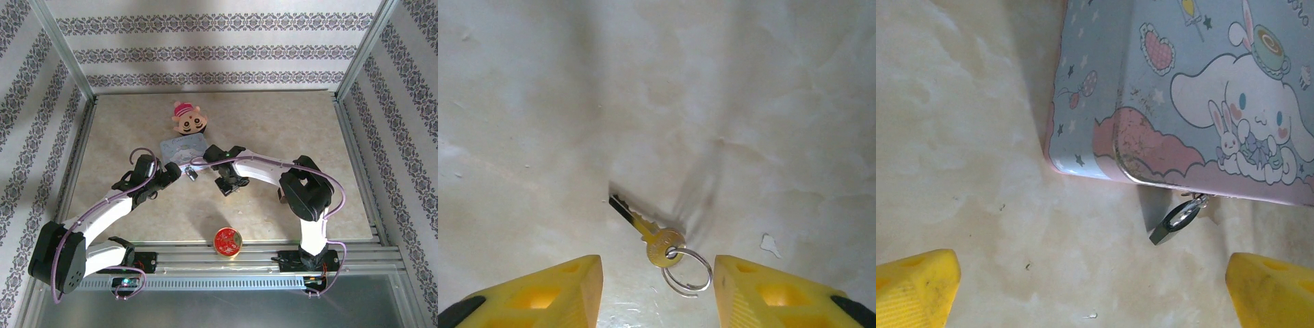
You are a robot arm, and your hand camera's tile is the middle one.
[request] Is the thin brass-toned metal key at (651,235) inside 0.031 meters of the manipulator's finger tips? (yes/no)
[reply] Yes.
